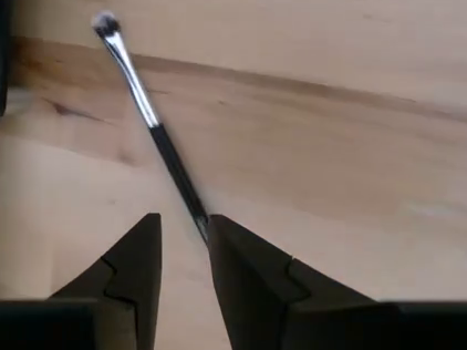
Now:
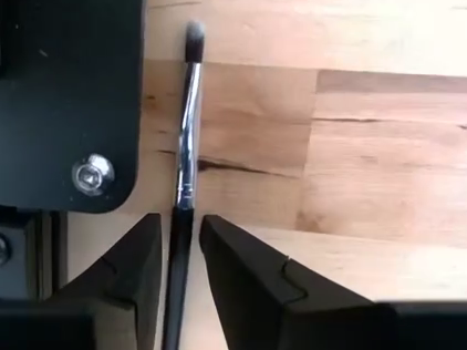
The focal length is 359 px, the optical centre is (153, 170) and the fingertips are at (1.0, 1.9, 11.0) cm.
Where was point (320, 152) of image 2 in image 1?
[134, 110]
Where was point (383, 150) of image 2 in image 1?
[171, 113]
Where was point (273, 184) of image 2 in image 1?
[105, 129]
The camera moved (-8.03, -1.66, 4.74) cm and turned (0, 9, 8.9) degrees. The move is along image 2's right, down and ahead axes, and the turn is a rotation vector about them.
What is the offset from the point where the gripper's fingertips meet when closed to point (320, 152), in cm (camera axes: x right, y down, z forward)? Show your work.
In image 1: (134, 110)
Lens distortion: small
Without the rotation = (134, 110) rotated by (0, -9, -8.9) degrees = (67, 117)
Shift in x = 67 − 320 = -253 px
Pixels from centre = 67 − 153 = -86 px
Depth = (focal length × move right − pixels from centre × move ahead) / shift = (359 × (-8.03) − (-86) × 4.74) / (-253) = (-2882.77 − (-407.64)) / (-253) = -2475.13 / (-253) = 9.8 cm
Right of the camera = (x − centre x) × depth / focal length = (320 − 153) × 9.8 / 359 = 4.6 cm
Down from the camera = (y − centre y) × depth / focal length = (152 − 170) × 9.8 / 359 = -0.5 cm
From the fingertips = (right, down, depth) − fingertips = (4.6, -0.5, 9.8) − (1.0, 1.9, 11.0) = (3.6, -2.4, -1.2) cm
If I closed now, would that point be between the fingertips? no
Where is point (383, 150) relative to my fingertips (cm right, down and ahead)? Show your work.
In image 1: (171, 113)
Lens distortion: small
Without the rotation = (171, 113) rotated by (0, -9, -8.9) degrees = (106, 115)
Shift in x = 106 − 383 = -277 px
Pixels from centre = 106 − 153 = -47 px
Depth = (focal length × move right − pixels from centre × move ahead) / shift = (359 × (-8.03) − (-47) × 4.74) / (-277) = (-2882.77 − (-222.78)) / (-277) = -2659.99 / (-277) = 9.6 cm
Right of the camera = (x − centre x) × depth / focal length = (383 − 153) × 9.6 / 359 = 6.2 cm
Down from the camera = (y − centre y) × depth / focal length = (150 − 170) × 9.6 / 359 = -0.5 cm
From the fingertips = (right, down, depth) − fingertips = (6.2, -0.5, 9.6) − (1.0, 1.9, 11.0) = (5.2, -2.4, -1.4) cm
If I closed now, would that point be between the fingertips? no
